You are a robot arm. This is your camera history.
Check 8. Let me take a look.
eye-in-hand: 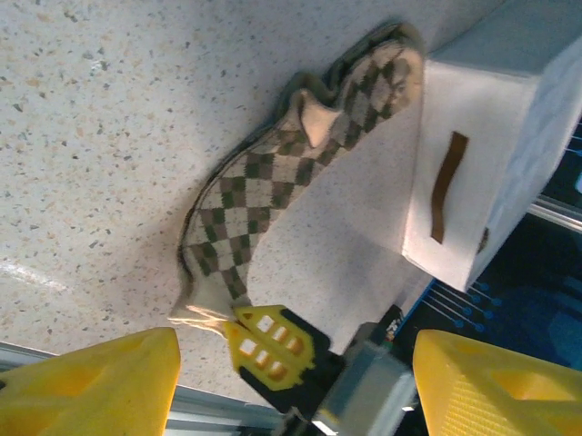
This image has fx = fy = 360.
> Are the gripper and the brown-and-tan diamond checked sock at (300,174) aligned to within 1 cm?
No
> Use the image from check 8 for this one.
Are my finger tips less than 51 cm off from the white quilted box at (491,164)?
Yes
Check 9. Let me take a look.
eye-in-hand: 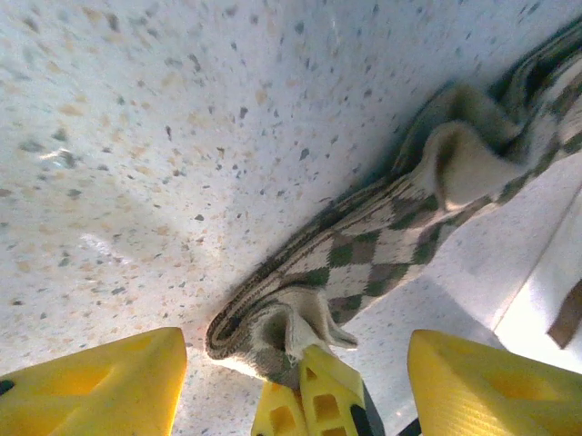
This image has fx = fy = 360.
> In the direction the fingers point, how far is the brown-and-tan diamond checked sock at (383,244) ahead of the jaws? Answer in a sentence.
The brown-and-tan diamond checked sock at (383,244) lies ahead of the gripper tips, along the gripper axis, by 6.6 cm.
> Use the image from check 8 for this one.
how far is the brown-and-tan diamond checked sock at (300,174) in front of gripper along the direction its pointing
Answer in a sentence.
The axial distance from the jaws to the brown-and-tan diamond checked sock at (300,174) is 20.5 cm.
